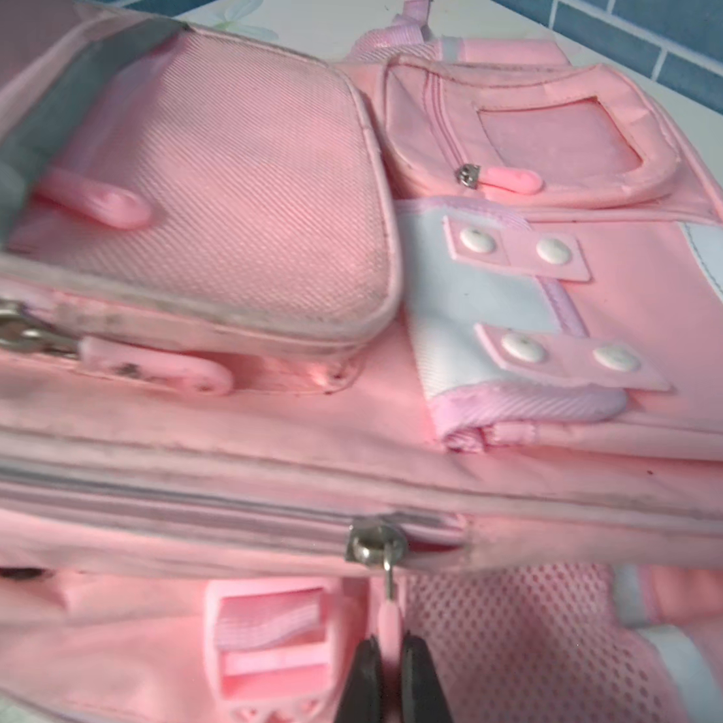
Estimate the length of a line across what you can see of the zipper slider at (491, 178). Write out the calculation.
Physical size ~ 4.0 cm
Edges: (455, 174), (544, 184)
Apparent size = sqrt((544 - 455)**2 + (184 - 174)**2) = 90 px
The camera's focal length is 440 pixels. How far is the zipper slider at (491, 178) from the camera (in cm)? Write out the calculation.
Distance from the camera = focal length * physical size / apparent size = 440 * 4.0 / 90 = 19.6 cm
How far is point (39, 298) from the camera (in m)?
0.087
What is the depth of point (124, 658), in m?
0.106
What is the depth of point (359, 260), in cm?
12.9
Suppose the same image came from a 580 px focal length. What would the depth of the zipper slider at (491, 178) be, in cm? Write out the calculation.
Distance from the camera = focal length * physical size / apparent size = 580 * 4.0 / 90 = 25.8 cm
